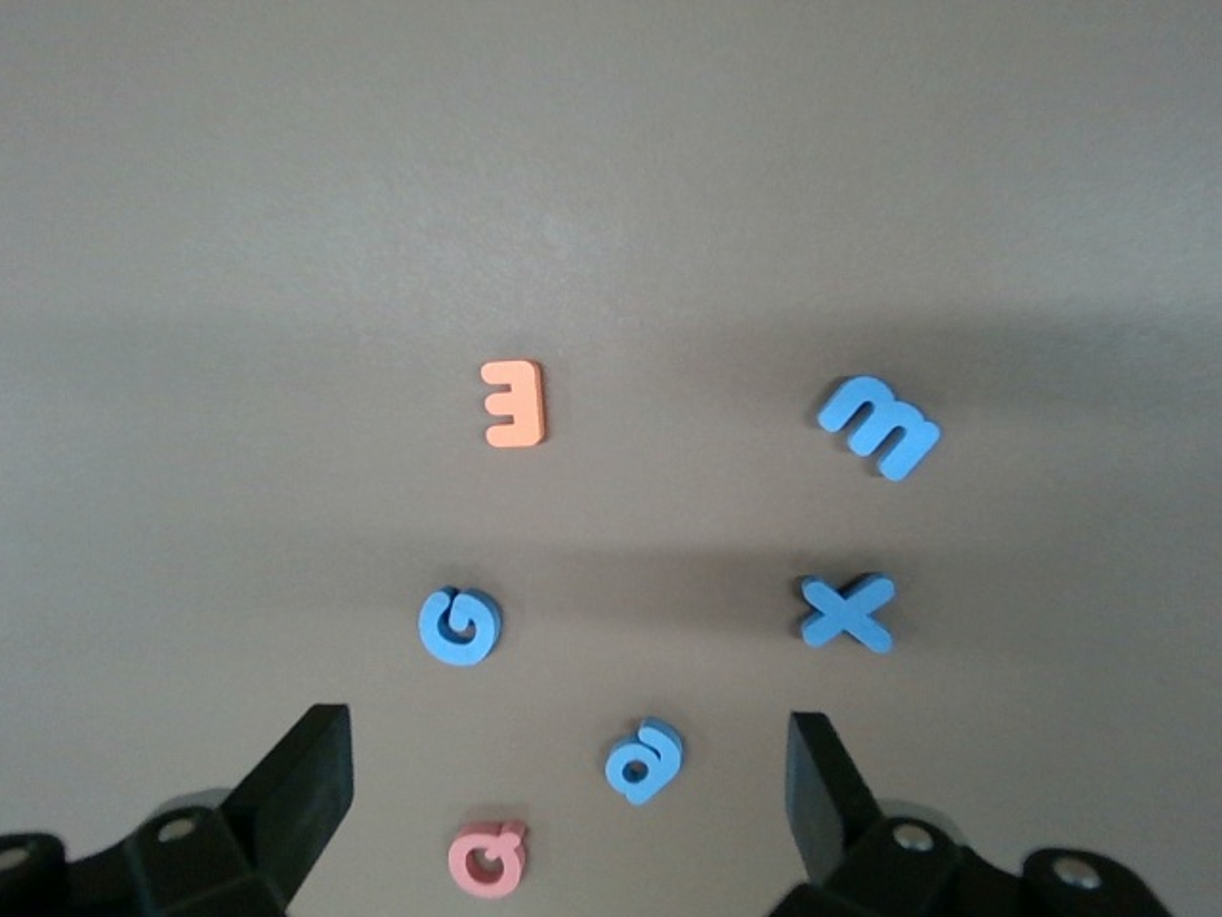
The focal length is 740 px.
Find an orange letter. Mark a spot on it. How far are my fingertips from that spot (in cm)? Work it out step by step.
Where the fingertips would meet: at (570, 746), depth ≈ 16.4 cm
Orange letter: at (520, 402), depth ≈ 27.3 cm
Forward = object depth - fingertip depth = 27.3 - 16.4 = 10.9 cm
Right of the fingertips ≈ -2.5 cm
Down from the fingertips ≈ -8.6 cm
Straight-line distance = √(forward² + right² + down²) = √(10.9² + (-2.5)² + (-8.6)²) = 14.1 cm
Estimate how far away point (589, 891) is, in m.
0.321
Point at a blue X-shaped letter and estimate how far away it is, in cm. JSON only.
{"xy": [846, 612], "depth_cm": 27.1}
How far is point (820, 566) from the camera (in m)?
0.277
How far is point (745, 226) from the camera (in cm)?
25.7
